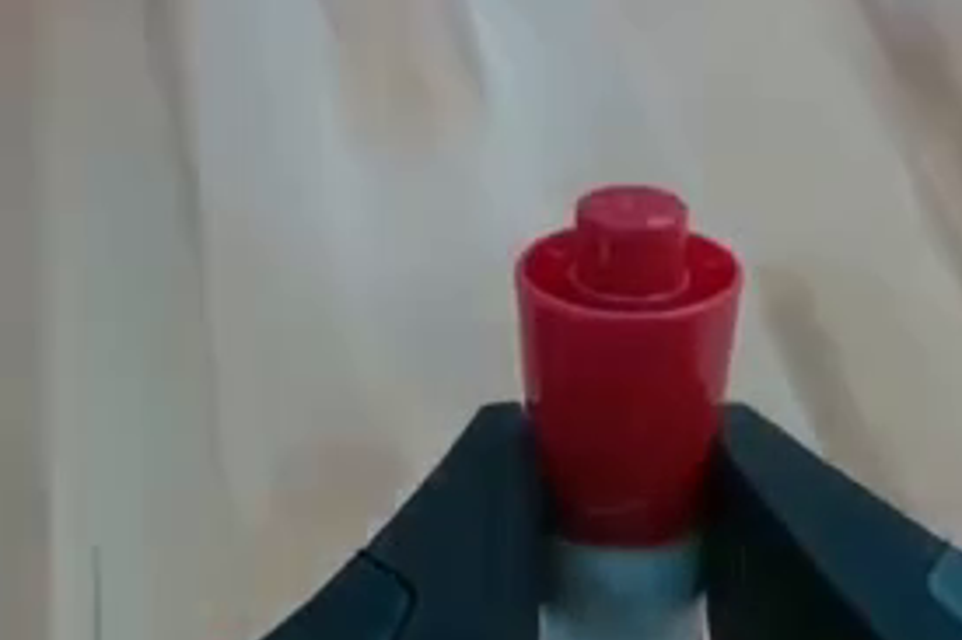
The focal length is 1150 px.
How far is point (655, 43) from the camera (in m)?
0.307
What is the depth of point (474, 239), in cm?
28.8
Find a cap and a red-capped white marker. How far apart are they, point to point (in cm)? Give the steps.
Cap: at (627, 484), depth ≈ 9.3 cm
Red-capped white marker: at (627, 351), depth ≈ 8.8 cm
Offset in the image plane ≈ 1.1 cm
Depth offset = 9.3 - 8.8 = 0.5 cm
Total distance = sqrt(offset in the image plane^2 + depth offset^2) = sqrt(1.1^2 + 0.5^2) = 1.2 cm
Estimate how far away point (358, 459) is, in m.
0.264
